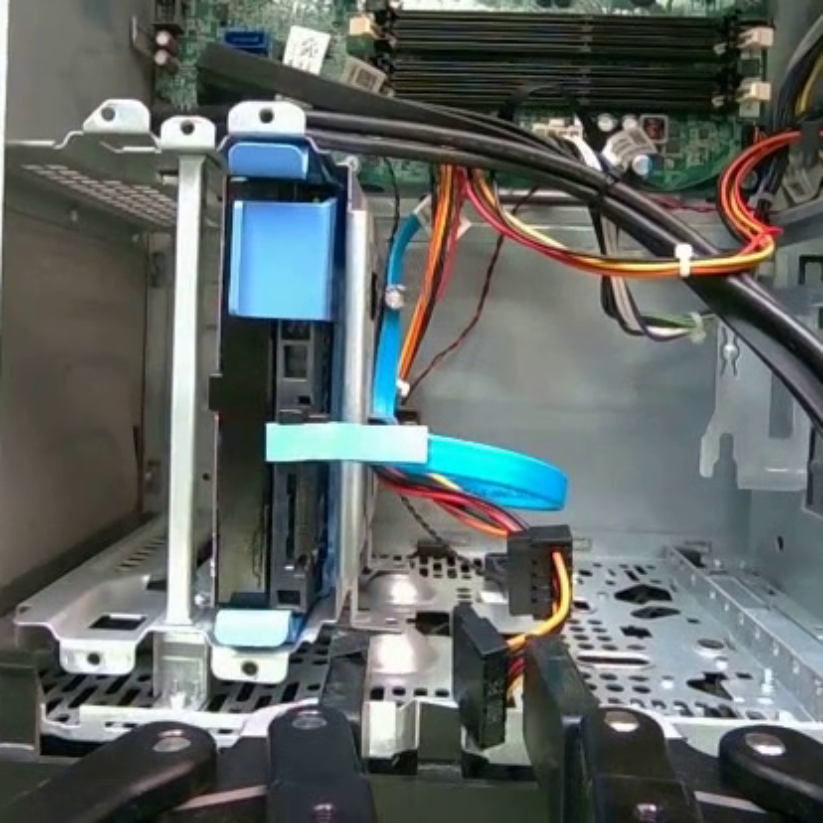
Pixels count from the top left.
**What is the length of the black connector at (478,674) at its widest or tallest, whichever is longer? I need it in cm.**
2.6 cm

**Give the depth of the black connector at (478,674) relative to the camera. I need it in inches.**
6.3 in

